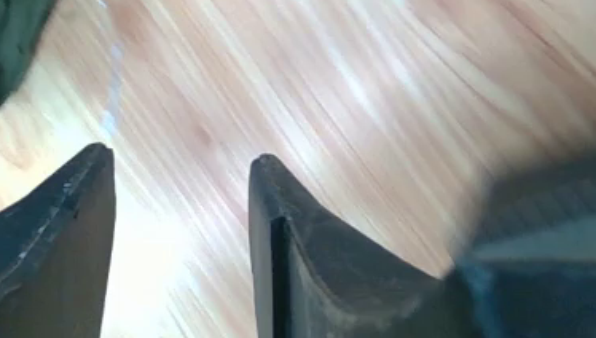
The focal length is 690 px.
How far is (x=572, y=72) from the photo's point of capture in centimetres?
19.1

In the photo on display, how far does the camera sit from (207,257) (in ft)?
0.894

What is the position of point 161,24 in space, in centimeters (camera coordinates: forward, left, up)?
(23.5, 4.8, 5.1)

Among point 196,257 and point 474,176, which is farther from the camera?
point 196,257

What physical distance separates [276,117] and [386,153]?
0.038 m

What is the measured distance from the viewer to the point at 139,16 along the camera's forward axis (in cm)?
23.7

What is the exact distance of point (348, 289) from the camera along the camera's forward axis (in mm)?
75

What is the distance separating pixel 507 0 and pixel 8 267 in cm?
15.2

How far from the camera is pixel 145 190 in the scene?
271 mm

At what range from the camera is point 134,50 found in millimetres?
244

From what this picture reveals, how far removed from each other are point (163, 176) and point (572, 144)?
0.143 m

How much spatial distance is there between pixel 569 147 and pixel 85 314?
0.464ft

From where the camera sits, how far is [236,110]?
0.780ft

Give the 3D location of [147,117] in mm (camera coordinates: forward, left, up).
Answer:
(255, 58, 20)

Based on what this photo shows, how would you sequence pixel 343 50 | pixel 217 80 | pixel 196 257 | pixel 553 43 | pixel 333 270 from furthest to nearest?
pixel 196 257
pixel 217 80
pixel 343 50
pixel 553 43
pixel 333 270

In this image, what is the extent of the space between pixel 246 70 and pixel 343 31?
0.038 meters

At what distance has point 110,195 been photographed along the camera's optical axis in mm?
146

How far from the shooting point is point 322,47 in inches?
8.46

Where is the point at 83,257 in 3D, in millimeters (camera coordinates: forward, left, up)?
(114, 36, -15)

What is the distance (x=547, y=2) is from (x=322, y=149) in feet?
0.270

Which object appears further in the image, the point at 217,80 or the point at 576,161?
the point at 217,80

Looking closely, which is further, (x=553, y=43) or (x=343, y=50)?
(x=343, y=50)

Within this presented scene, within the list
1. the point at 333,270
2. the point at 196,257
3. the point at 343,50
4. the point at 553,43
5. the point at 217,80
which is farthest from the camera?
the point at 196,257
